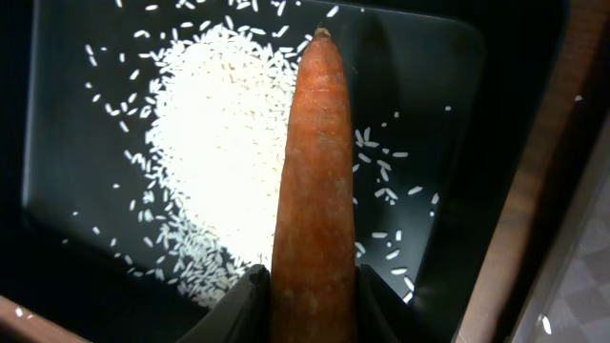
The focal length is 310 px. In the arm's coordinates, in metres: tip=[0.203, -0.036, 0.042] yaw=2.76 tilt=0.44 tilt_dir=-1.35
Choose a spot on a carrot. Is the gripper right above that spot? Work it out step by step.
Carrot: at (312, 262)
Going straight down, the gripper lands at: (304, 281)
Gap right in the picture ≈ 0.005 m
Gap up in the picture ≈ 0.012 m
Picture right, in the arm's axes = (cos(yaw), sin(yaw)) = (cos(2.76), sin(2.76)) = (-0.928, 0.372)
Picture up, in the arm's axes = (-sin(yaw), cos(yaw)) = (-0.372, -0.928)
Move = gap right × picture right + gap up × picture up = 0.005 × (-0.928, 0.372) + 0.012 × (-0.372, -0.928) = (-0.009, -0.009) m
New position = tip + move = (0.203, -0.036) + (-0.009, -0.009) = (0.194, -0.045) m
Length of the move = √((-0.009)² + (-0.009)²) = 0.013 m
Lined up (within 0.02 m)? 0.013 < 0.02, so yes
